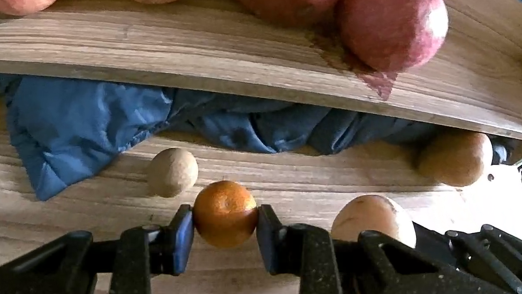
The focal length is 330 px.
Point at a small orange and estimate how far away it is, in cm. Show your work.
Location: (225, 213)
Edges: (225, 180), (225, 248)
Apparent size = 248 - 180 = 68 px
Physical size ≈ 3.0 cm
Distance = focal length · physical size / apparent size = 330 · 3.0 / 68 = 14.6 cm
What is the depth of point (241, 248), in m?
0.18
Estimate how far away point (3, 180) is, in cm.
16.7
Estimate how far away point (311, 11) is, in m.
0.16
